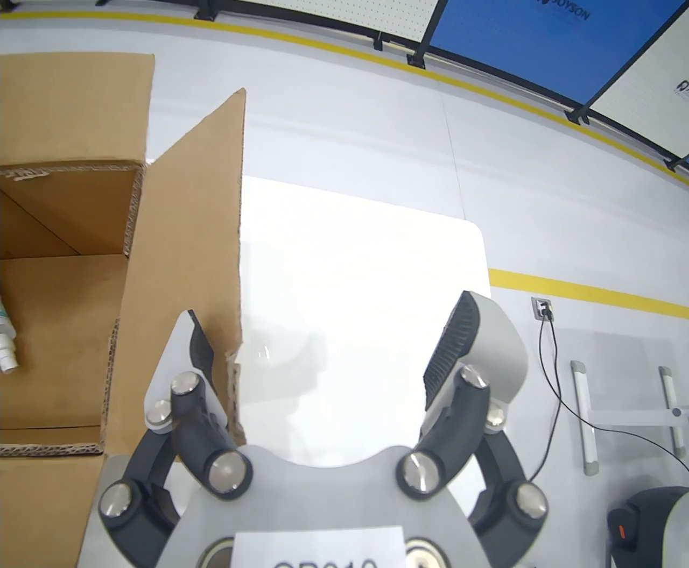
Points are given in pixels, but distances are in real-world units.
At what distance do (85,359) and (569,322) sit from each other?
1773 mm

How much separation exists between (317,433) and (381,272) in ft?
0.79

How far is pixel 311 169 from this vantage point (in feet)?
4.22

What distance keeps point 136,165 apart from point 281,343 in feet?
0.82

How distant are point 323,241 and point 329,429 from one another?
263mm

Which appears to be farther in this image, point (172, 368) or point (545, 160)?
point (545, 160)

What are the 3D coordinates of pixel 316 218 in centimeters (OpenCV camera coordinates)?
(-3.6, -10.8, 42.5)

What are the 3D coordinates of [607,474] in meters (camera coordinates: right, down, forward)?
(1.180, 0.812, 1.021)

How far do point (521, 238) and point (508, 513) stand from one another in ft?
5.57

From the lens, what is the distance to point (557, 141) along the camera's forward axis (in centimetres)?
184.3

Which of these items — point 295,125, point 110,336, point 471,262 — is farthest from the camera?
point 295,125

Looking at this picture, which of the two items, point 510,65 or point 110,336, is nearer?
point 110,336

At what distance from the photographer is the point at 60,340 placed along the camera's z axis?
0.30 metres

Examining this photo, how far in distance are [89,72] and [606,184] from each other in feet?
9.31

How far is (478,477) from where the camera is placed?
33.9cm

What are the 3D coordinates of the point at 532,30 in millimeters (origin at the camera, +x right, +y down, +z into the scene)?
(1320, -1740, 1535)

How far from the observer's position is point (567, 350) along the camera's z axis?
3.952 ft

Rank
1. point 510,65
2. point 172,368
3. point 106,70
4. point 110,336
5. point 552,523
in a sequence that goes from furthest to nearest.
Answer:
point 510,65 → point 552,523 → point 110,336 → point 106,70 → point 172,368

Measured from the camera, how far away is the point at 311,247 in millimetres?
407

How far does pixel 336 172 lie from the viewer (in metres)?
1.31

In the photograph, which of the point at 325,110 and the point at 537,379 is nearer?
the point at 537,379

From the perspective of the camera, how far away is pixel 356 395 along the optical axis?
1.145ft

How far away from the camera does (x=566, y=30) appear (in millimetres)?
1484
